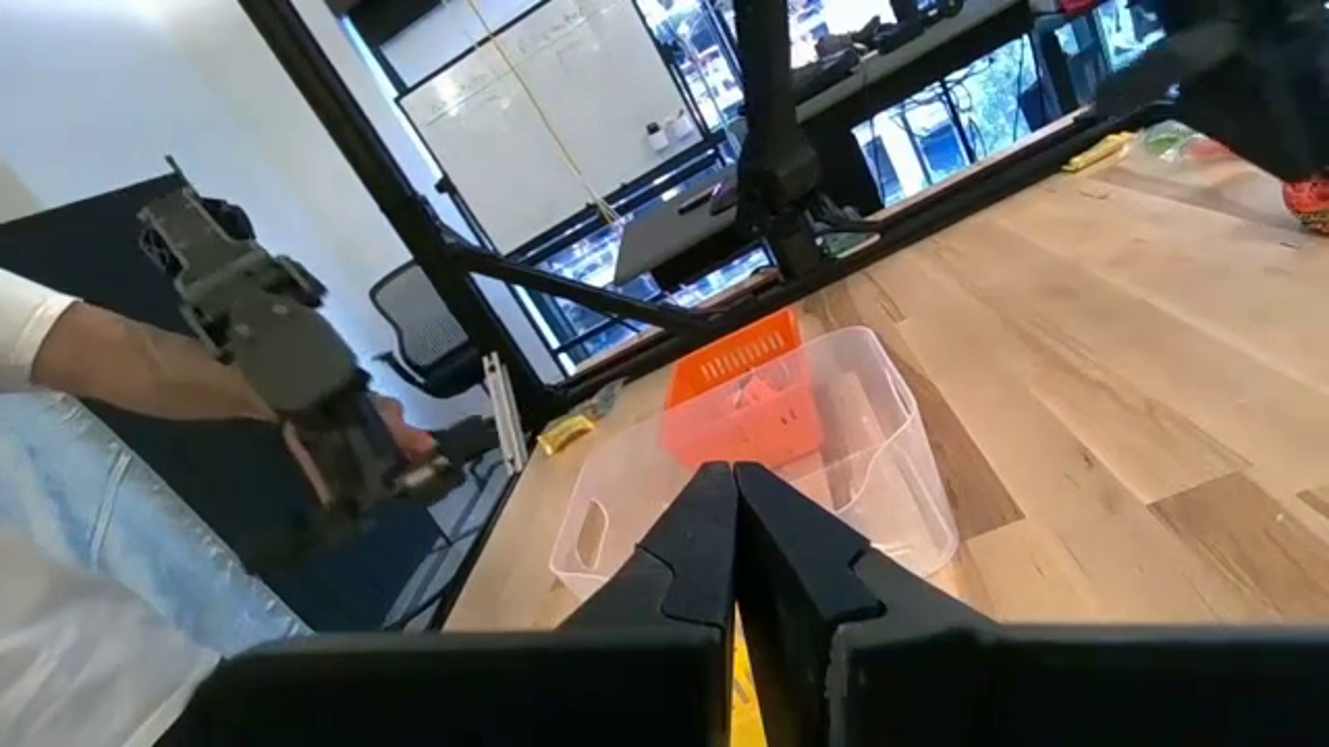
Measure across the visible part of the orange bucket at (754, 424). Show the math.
Physical size ≈ 9.7 cm
Edge pixels: (664, 419), (810, 380)
Size in the image = √((810 − 664)² + (419 − 380)²) = 151 px
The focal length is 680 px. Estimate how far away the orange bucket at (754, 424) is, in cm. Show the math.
Depth = focal length × physical size / size in the image = 680 × 9.7 / 151 = 43.7 cm
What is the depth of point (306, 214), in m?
3.079
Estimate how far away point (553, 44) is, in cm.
299.2
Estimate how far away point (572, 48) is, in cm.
299.2
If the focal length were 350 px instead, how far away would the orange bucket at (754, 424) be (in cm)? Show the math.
Depth = focal length × physical size / size in the image = 350 × 9.7 / 151 = 22.5 cm
